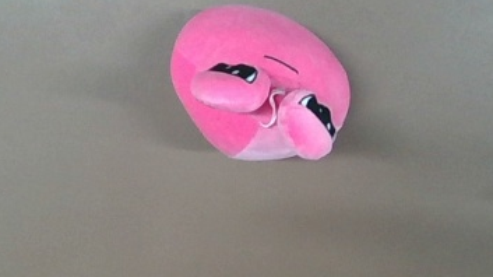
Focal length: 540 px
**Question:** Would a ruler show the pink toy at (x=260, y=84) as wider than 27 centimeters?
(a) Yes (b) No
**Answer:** (b)

